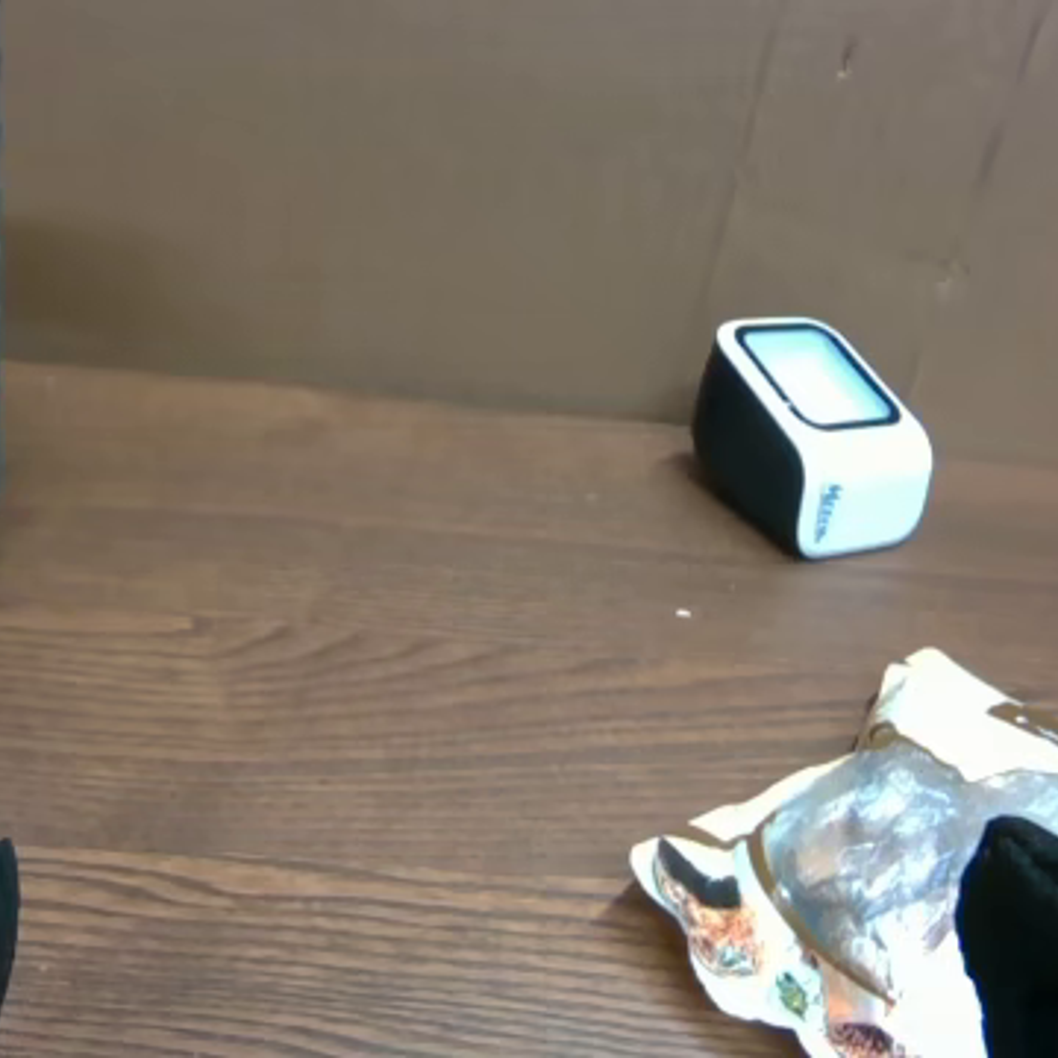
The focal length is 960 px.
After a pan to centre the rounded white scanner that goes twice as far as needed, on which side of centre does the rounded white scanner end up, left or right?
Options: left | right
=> left
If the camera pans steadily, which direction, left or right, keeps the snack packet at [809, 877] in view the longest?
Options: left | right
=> right
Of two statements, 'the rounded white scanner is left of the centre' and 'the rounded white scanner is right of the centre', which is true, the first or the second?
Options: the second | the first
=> the second
